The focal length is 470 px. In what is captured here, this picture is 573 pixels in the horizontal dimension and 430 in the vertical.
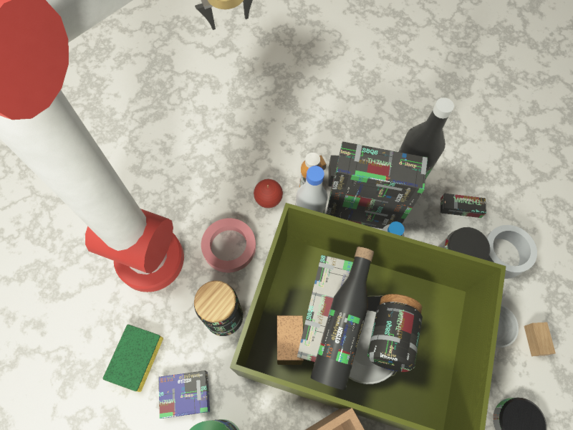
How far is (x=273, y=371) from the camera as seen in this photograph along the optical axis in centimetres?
89.9

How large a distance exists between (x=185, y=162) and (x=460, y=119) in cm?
66.5

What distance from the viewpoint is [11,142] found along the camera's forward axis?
19.04 inches

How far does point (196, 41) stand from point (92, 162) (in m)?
0.746

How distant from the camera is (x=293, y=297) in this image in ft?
3.134

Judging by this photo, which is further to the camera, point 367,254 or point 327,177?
point 327,177

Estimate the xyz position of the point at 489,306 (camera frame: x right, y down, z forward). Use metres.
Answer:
(0.353, 0.159, 0.815)

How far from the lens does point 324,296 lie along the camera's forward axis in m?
0.834

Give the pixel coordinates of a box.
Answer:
[463, 206]

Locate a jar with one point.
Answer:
[396, 333]

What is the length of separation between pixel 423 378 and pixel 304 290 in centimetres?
28.3

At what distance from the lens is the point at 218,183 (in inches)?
41.61

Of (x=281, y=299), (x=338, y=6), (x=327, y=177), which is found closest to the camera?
(x=281, y=299)

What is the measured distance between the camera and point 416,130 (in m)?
0.865

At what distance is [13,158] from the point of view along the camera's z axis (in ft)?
3.520

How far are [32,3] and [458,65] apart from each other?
1059mm

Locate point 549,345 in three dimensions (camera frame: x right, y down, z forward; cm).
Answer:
(50.0, 24.9, 89.5)

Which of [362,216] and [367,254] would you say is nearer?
[367,254]

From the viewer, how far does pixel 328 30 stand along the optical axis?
4.053ft
